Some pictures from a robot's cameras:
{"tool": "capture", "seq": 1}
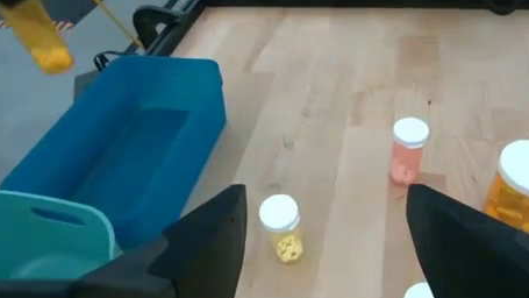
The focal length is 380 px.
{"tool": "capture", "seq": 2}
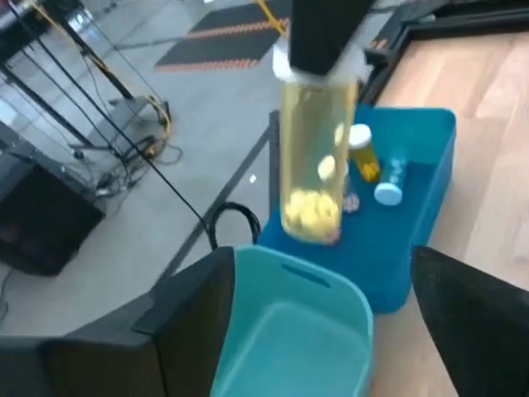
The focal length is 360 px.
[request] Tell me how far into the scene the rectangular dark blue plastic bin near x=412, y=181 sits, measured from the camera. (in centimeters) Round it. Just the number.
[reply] 36
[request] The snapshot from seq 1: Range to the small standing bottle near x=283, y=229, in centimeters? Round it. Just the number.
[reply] 25
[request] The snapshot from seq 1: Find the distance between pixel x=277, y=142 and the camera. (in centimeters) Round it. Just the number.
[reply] 38
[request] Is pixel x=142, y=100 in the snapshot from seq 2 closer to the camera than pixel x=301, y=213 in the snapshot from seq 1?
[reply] No
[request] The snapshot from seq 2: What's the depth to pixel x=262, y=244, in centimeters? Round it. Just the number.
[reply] 32
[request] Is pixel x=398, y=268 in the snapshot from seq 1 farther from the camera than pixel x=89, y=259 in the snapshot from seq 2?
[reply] No
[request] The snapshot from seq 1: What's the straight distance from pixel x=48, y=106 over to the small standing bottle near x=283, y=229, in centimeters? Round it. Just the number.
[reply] 202
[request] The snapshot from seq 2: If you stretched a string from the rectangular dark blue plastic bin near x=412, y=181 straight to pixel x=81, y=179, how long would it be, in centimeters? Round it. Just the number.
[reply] 250
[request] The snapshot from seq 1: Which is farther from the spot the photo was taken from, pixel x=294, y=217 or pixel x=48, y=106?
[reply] pixel x=48, y=106
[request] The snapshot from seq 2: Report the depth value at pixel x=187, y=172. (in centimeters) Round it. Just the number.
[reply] 214
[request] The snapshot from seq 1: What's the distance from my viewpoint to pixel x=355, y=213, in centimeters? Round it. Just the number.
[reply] 31
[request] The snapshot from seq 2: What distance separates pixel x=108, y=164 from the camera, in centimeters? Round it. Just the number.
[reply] 259
